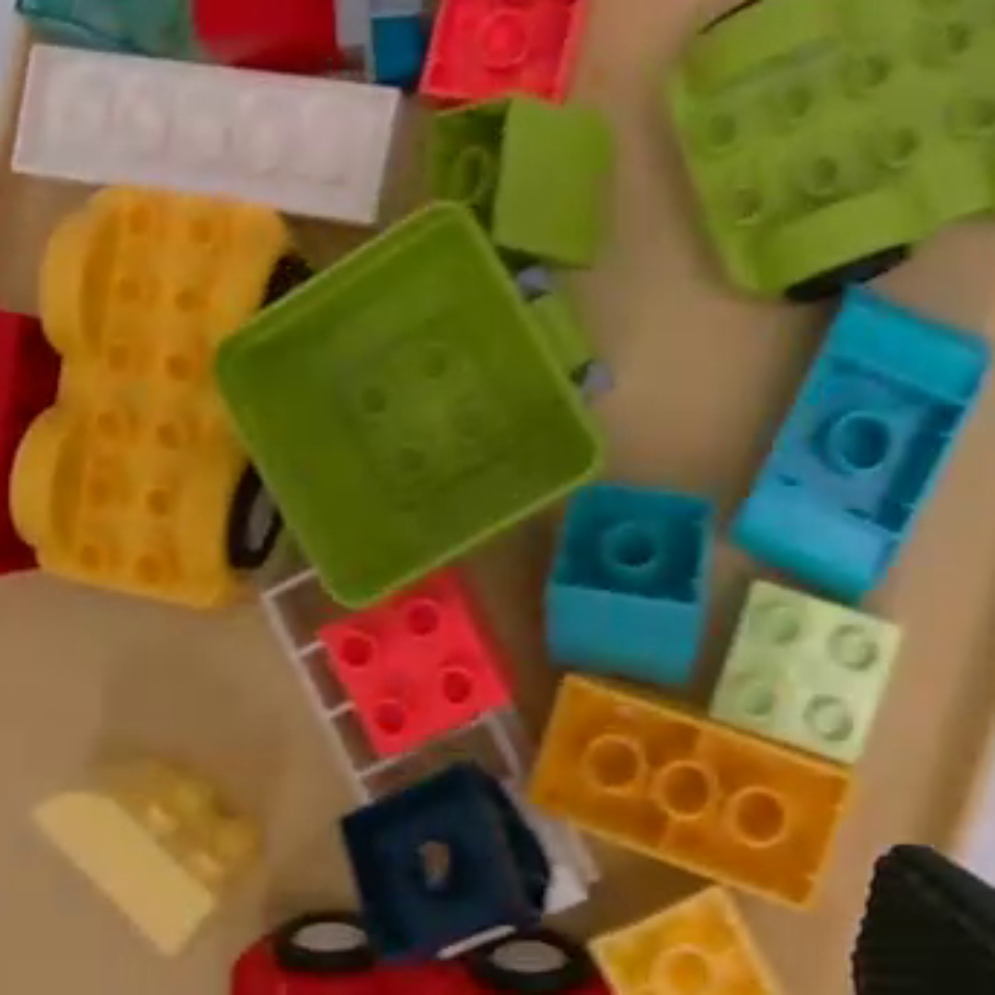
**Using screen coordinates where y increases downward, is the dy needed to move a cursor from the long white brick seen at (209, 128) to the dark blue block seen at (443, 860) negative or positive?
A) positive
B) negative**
A)

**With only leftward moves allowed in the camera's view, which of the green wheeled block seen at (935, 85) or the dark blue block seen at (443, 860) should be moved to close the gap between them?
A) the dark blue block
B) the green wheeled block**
B)

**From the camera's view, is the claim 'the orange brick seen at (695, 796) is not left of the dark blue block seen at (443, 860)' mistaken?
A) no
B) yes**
A)

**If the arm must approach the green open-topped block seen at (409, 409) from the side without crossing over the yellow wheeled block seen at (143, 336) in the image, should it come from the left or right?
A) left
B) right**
B)

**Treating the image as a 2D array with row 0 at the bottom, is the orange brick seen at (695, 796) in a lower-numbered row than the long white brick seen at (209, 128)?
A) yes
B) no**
A)

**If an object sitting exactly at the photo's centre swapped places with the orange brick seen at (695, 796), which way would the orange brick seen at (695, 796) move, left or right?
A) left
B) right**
A)

